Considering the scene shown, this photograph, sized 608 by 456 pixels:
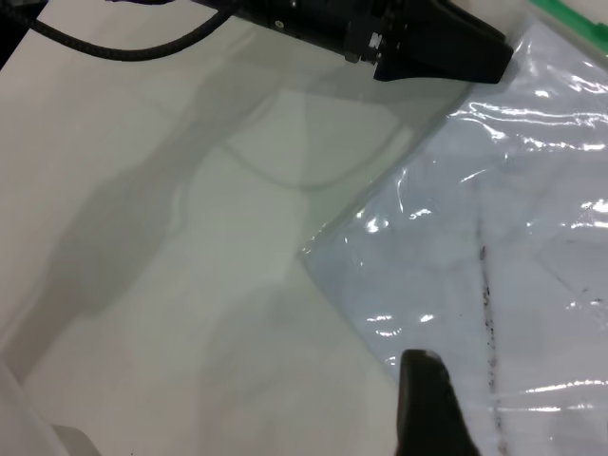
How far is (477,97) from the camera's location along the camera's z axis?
38.7cm

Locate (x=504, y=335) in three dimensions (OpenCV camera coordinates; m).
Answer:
(0.118, 0.059, 0.332)

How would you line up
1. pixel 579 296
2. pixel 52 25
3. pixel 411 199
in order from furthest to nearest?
pixel 52 25 → pixel 411 199 → pixel 579 296

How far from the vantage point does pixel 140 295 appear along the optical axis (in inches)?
18.85

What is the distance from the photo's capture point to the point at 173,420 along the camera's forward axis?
0.42m

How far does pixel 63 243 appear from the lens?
1.795 ft

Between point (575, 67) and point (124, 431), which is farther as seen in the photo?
point (124, 431)

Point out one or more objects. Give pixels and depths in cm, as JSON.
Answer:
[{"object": "bag", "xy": [493, 237], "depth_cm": 35.3}]

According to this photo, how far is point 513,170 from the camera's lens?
36.0 cm

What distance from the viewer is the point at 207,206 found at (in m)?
0.47

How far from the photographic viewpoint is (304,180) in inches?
17.11

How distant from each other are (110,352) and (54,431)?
0.08 meters

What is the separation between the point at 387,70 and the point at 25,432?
0.41 m

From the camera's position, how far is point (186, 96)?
0.53 m

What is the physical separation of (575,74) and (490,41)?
0.193 feet

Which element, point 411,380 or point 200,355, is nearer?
point 411,380

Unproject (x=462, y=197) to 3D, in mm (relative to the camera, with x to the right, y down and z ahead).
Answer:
(104, -23, 370)

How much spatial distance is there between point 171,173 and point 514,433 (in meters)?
0.34
